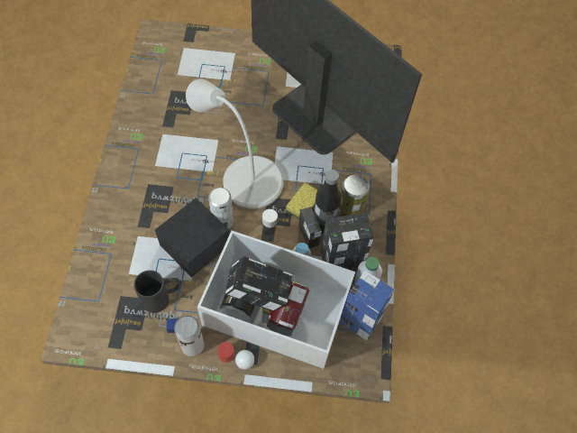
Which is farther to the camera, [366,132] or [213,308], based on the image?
[366,132]

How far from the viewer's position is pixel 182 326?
138.9 centimetres

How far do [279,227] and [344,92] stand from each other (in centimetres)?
37.7

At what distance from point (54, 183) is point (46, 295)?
46.5 centimetres

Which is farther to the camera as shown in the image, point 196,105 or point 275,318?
point 196,105

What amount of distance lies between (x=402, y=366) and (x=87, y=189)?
1.354m

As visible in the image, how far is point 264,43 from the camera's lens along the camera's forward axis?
5.905 ft

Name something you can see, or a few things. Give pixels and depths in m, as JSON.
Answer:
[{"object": "box", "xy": [347, 240], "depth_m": 1.451}, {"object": "cylinder", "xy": [225, 352], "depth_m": 1.462}]

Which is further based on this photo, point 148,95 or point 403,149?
point 403,149

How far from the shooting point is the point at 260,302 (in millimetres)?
1434

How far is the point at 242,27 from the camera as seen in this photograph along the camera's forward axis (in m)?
2.959

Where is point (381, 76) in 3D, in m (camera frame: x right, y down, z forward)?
(0.210, -0.316, 1.476)

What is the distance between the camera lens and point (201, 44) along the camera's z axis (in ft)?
6.372

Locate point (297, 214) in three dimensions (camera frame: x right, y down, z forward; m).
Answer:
(0.022, -0.006, 1.660)

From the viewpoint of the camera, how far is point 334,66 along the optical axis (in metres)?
1.599

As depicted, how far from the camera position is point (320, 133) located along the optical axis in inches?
70.51

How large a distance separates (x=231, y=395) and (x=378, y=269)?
0.929 m

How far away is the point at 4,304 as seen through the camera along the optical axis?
2.301 meters
